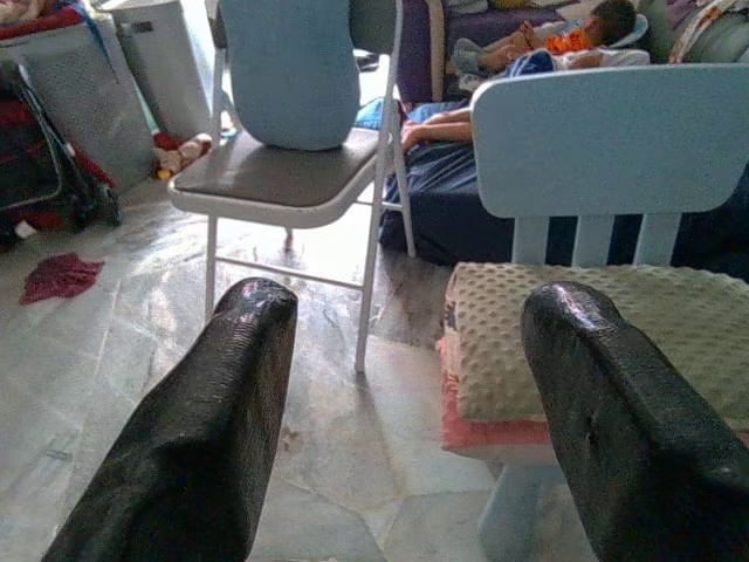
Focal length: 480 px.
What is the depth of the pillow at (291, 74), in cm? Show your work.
Physical size ≈ 25.3 cm
Endpoints: (232, 74), (357, 74)
Size in the image = 357 - 232 = 125 px
Distance from the camera = focal length × physical size / size in the image = 480 × 25.3 / 125 = 97.2 cm
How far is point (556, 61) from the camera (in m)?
1.328
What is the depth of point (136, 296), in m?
1.307
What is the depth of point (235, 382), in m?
0.065
